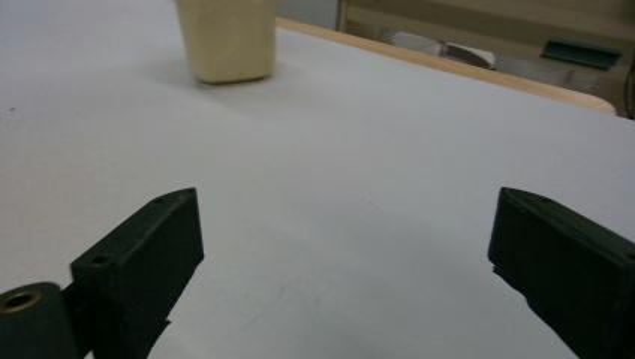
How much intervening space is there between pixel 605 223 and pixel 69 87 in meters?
0.427

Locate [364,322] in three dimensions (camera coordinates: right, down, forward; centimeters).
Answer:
(2.2, 6.5, 14.9)

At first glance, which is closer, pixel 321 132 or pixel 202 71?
pixel 321 132

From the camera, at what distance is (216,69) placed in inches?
11.37

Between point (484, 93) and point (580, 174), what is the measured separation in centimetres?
11.9

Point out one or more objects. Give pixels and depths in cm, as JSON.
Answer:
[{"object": "cup", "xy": [225, 38], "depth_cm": 27.3}]

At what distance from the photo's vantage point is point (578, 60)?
1066 millimetres

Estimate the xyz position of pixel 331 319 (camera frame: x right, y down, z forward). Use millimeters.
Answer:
(7, 64, 149)

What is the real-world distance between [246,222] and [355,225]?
64 mm

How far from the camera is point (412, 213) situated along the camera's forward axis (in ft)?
0.657

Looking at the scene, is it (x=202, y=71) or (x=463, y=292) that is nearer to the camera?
(x=463, y=292)

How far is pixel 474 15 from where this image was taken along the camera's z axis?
1161 millimetres

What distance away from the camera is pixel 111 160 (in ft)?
0.724

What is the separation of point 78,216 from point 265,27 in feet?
0.667

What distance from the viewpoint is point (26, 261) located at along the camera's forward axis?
0.532ft

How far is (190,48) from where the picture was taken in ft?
0.911

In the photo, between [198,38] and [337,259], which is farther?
[198,38]

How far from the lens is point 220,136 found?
247 mm
